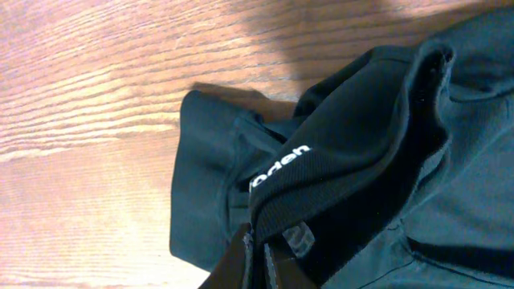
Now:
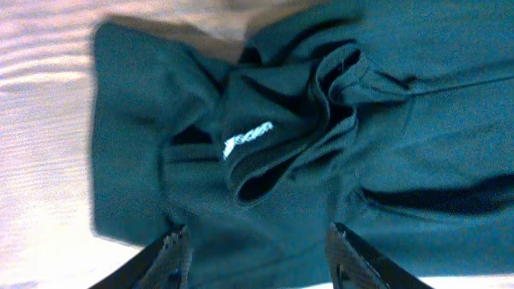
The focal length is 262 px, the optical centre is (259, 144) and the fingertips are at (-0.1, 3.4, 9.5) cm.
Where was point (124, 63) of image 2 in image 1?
[204, 121]
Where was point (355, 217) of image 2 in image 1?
[400, 268]
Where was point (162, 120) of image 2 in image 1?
[231, 167]
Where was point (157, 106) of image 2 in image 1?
[227, 155]
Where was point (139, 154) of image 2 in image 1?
[211, 193]
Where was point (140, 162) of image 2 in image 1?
[211, 200]
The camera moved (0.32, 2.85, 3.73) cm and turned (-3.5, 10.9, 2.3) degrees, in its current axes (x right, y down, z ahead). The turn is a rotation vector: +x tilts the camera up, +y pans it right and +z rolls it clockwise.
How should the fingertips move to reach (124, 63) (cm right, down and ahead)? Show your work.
Match in image 1: (204, 121)
Lens distortion: small
With the camera's turn undone = (204, 121) rotated by (3.5, -10.9, -2.3) degrees = (147, 106)
Parallax in y = 106 - 63 = 43 px
Pixels from centre = 106 - 144 = -38 px
Depth = (focal length × move down - pixels from centre × move ahead) / parallax = (262 × 2.85 - (-38) × 3.73) / 43 = (746.7 - (-141.74)) / 43 = 888.44 / 43 = 20.7 cm
Right of the camera = (x - centre x) × depth / focal length = (124 - 259) × 20.7 / 262 = -10.7 cm
Down from the camera = (y - centre y) × depth / focal length = (63 - 144) × 20.7 / 262 = -6.4 cm
Offset = (right, down, depth) - fingertips = (-10.7, -6.4, 20.7) - (-0.1, 3.4, 9.5) = (-10.6, -9.8, 11.2) cm
Would closing now pinch that exact spot? no
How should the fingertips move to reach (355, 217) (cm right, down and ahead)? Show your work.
Match in image 1: (400, 268)
Lens distortion: small, but the point shifts too little to triangulate reliably
Depth ≈ 21.8 cm
Right of the camera = (x - centre x) × depth / focal length = (355 - 259) × 21.8 / 262 = 8.0 cm
Down from the camera = (y - centre y) × depth / focal length = (217 - 144) × 21.8 / 262 = 6.1 cm
Offset = (right, down, depth) - fingertips = (8.0, 6.1, 21.8) - (-0.1, 3.4, 9.5) = (8.1, 2.7, 12.3) cm
Would closing now pinch that exact spot? no
